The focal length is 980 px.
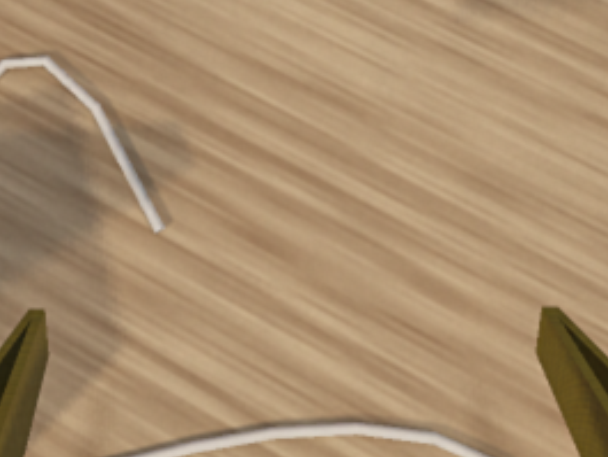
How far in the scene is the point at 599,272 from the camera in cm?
25.8

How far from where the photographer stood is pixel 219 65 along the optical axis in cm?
26.4

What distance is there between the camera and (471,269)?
10.13 inches

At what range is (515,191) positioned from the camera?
0.261 m
